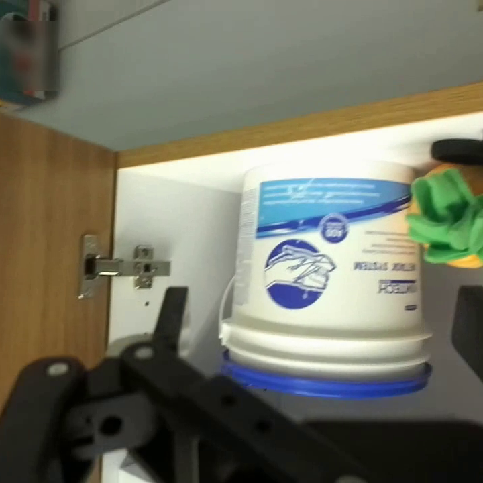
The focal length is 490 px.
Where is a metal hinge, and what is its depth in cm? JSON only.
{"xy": [145, 266], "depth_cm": 49.2}
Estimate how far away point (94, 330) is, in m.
0.45
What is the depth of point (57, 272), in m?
0.41
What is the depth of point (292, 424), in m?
0.09
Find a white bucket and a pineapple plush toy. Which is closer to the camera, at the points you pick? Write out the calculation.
White bucket: at (339, 275), depth ≈ 38.9 cm
Pineapple plush toy: at (469, 218), depth ≈ 31.0 cm
Depths: 31.0 < 38.9
Closer to the camera: pineapple plush toy
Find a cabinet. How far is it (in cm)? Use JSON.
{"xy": [363, 121], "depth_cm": 31.9}
